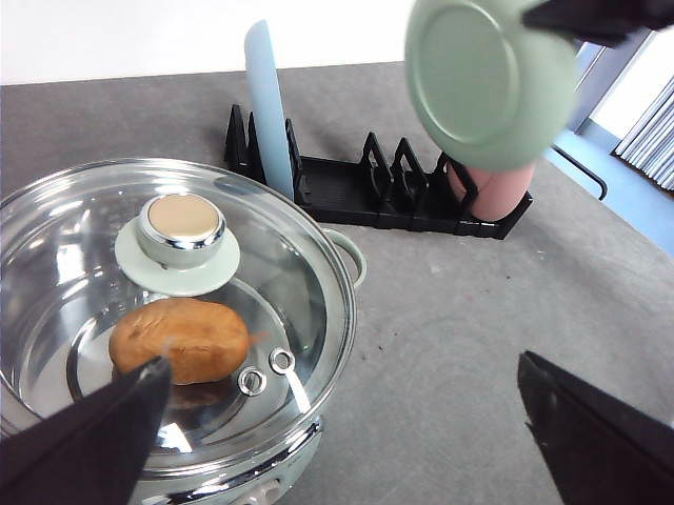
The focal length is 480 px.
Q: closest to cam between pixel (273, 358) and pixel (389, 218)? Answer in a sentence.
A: From the camera's viewpoint, the closer of pixel (273, 358) and pixel (389, 218) is pixel (273, 358).
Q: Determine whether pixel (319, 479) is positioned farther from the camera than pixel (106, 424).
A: Yes.
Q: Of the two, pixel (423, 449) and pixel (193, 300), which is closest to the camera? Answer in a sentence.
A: Of pixel (423, 449) and pixel (193, 300), the camera is closer to pixel (193, 300).
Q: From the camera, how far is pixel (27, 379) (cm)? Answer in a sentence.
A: Measured from the camera, pixel (27, 379) is 31.5 cm away.
